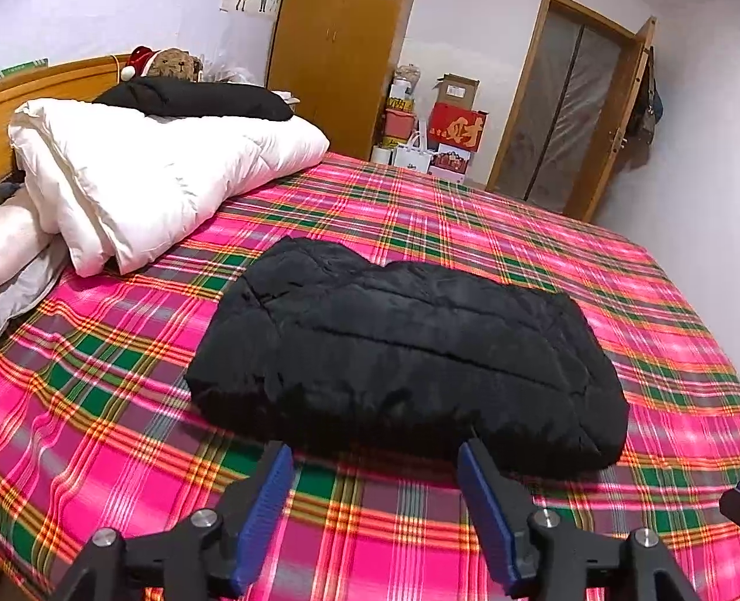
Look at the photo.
**Question:** I'd like the distance from the camera to the white folded duvet at (156, 168).
A. 303 mm
B. 545 mm
C. 168 mm
D. 980 mm
**Answer:** B

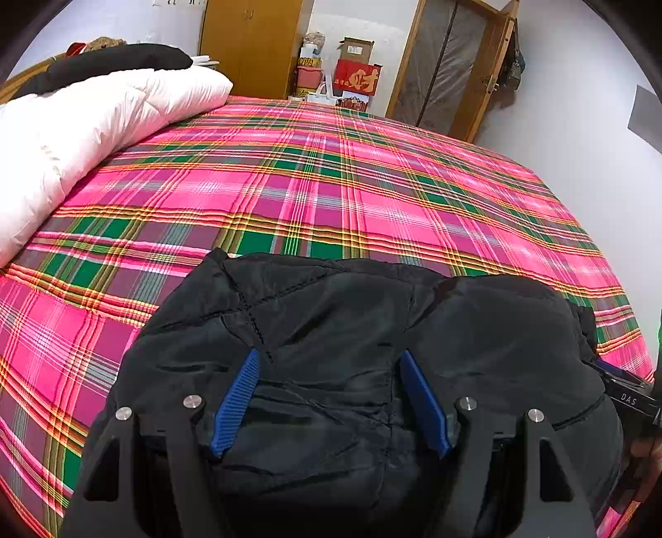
**Question:** I'd like the distance from the camera to the spot at pixel (353, 142).
A. 259 mm
B. 60 mm
C. 537 mm
D. 125 mm
**Answer:** C

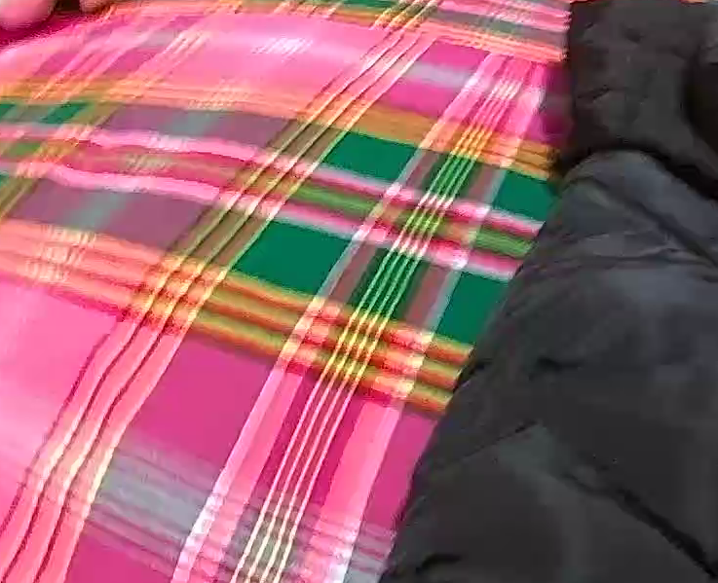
**Question:** I'd like the distance from the camera to the spot at pixel (187, 272).
A. 432 mm
B. 830 mm
C. 1596 mm
D. 225 mm
**Answer:** D

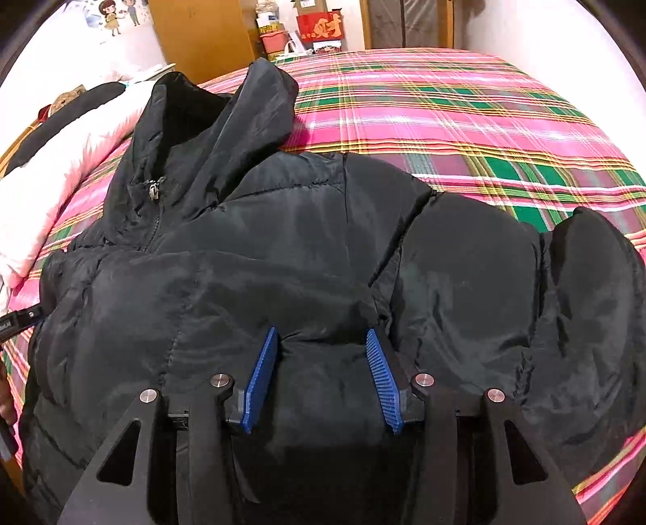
**Question:** I'd like the distance from the camera to the plaid cover at (484, 120).
A. 142 mm
B. 252 mm
C. 80 mm
D. 446 mm
**Answer:** B

